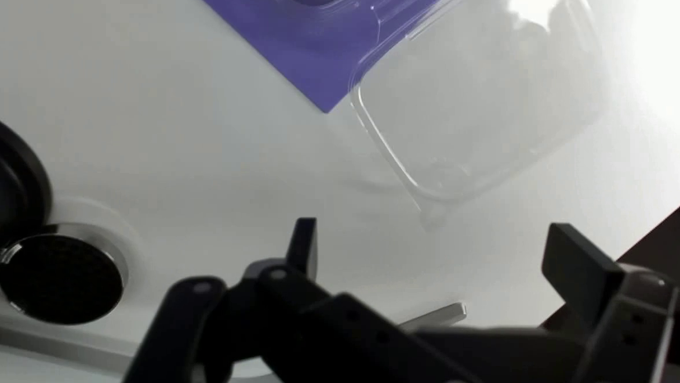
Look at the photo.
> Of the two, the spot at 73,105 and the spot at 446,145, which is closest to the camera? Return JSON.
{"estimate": "spot at 73,105"}
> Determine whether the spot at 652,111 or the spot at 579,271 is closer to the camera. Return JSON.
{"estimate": "spot at 579,271"}
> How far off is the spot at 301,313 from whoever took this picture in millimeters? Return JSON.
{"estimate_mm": 95}
